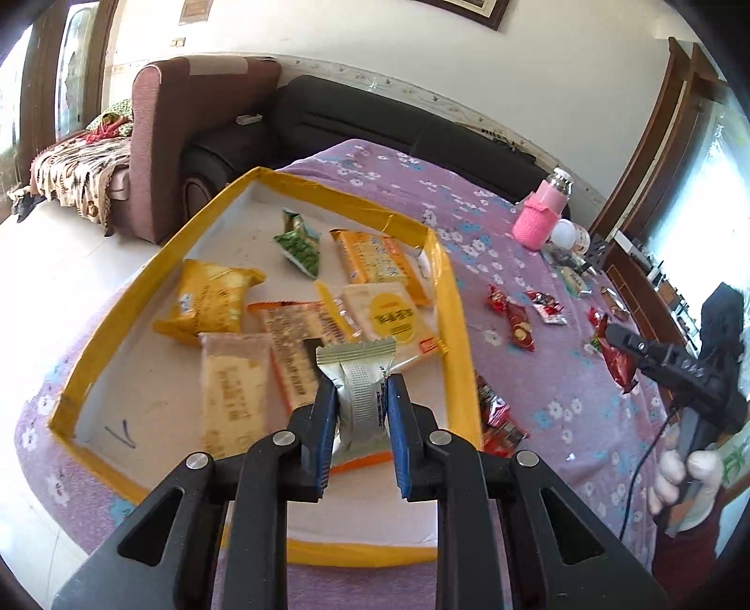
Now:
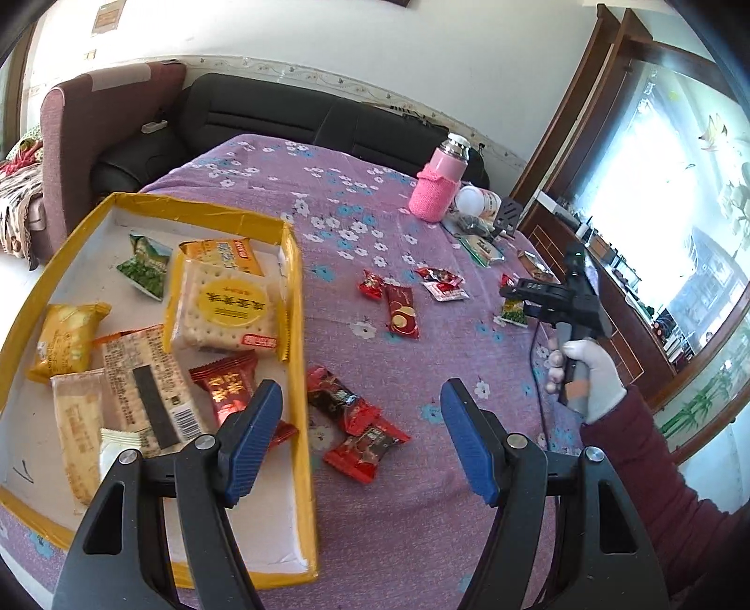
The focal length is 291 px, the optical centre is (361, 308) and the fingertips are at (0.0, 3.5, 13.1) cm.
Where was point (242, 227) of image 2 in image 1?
[388, 226]
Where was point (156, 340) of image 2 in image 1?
[325, 315]
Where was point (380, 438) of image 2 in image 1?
[513, 432]
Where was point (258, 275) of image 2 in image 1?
[411, 273]
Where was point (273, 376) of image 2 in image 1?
[431, 368]
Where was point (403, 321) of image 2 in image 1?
[523, 334]
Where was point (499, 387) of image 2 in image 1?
[588, 406]
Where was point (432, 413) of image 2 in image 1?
[543, 418]
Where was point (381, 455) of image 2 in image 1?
[515, 446]
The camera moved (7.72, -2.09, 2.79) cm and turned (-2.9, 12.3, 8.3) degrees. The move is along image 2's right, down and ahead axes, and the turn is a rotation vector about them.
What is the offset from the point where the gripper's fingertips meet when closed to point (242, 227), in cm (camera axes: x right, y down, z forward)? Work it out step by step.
In image 1: (388, 226)
Lens distortion: too large to triangulate
Depth by eye: about 29.1 cm
Right of the camera: about -13.0 cm
Down from the camera: about -8.9 cm
From the fingertips = (right, down, depth) - fingertips = (-13.0, -8.9, 29.1) - (0.0, 3.5, 13.1) = (-13.0, -12.4, 16.0) cm
Would the fingertips close on that exact spot? no
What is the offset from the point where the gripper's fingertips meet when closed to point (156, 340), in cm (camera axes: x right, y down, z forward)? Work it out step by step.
In image 1: (325, 315)
Lens distortion: too large to triangulate
Depth by eye: about 16.7 cm
Right of the camera: about -14.5 cm
Down from the camera: about 2.3 cm
From the fingertips = (right, down, depth) - fingertips = (-14.5, 2.3, 16.7) - (0.0, 3.5, 13.1) = (-14.5, -1.2, 3.6) cm
Would the fingertips close on that exact spot? no
